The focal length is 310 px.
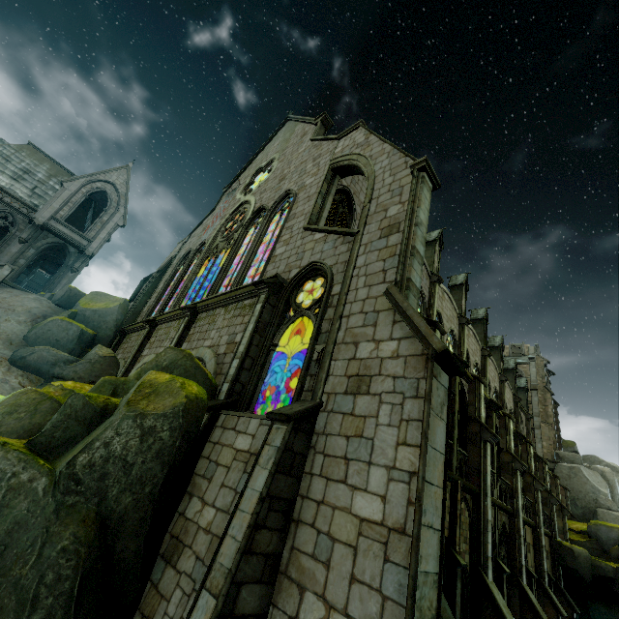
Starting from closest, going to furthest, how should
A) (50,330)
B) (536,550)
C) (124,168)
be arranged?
(50,330), (536,550), (124,168)

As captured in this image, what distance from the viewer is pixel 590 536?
28.4m

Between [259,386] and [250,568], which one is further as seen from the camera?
[259,386]

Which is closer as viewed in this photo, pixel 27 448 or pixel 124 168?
pixel 27 448

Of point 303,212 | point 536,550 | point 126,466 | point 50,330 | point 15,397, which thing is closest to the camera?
point 126,466

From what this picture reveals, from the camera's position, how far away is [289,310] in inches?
422

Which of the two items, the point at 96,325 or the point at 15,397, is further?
the point at 96,325

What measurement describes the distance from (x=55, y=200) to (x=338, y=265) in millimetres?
27172

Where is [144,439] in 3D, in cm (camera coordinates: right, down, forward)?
(-336, 265, 631)

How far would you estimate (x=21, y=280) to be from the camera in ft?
94.1

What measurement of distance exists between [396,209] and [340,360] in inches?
196

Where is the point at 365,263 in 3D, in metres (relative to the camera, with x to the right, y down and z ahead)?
(1.59, -1.32, 8.88)

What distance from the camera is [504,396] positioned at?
3183 centimetres

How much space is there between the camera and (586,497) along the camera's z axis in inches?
1332

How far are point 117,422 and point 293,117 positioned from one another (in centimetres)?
2570

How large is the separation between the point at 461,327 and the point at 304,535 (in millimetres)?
23766

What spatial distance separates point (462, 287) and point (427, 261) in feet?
20.6

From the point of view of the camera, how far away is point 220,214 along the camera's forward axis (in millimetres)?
24094

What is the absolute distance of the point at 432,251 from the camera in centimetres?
2364

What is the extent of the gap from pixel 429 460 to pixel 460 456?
10880 millimetres

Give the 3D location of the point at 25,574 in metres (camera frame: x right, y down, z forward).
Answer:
(-4.48, 4.19, 4.88)

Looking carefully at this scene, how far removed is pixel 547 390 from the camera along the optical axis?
4309 cm

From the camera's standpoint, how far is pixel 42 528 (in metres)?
5.25
